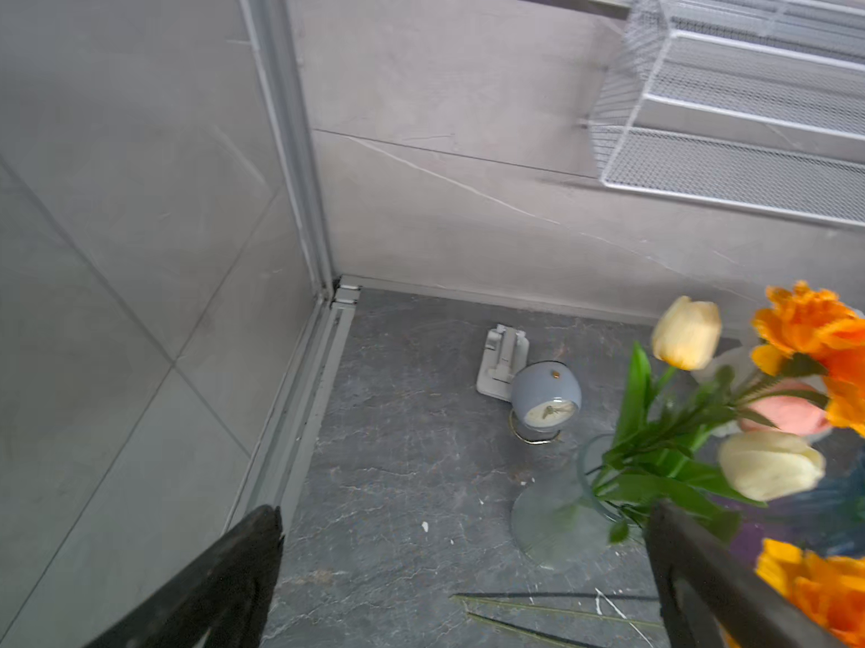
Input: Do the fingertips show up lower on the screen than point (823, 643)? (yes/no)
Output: no
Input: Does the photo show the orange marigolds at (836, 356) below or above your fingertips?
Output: above
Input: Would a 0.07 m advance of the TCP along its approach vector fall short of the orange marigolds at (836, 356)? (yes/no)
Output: yes
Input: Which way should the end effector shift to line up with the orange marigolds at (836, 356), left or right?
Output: right
